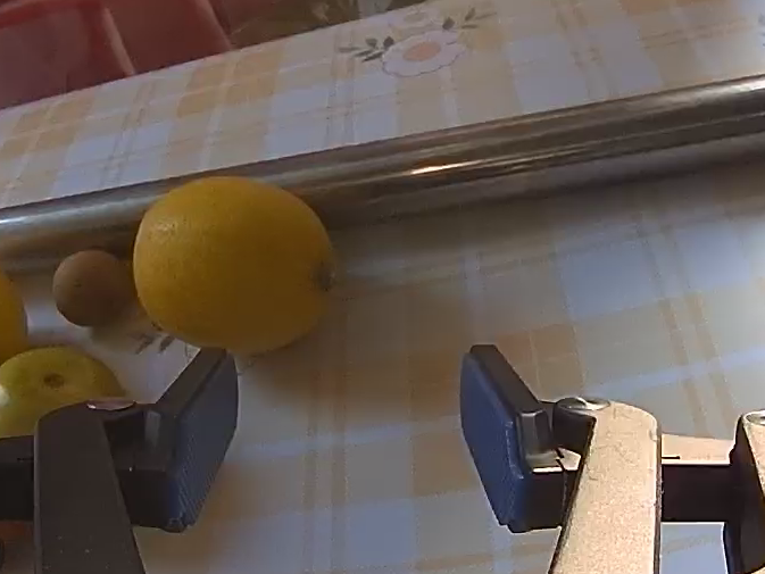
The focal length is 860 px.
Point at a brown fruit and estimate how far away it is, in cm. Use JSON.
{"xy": [93, 287], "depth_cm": 29.4}
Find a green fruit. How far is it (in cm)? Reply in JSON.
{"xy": [43, 379], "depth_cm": 22.8}
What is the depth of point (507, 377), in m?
0.125
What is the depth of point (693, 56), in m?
0.325
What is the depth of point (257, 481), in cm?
23.3
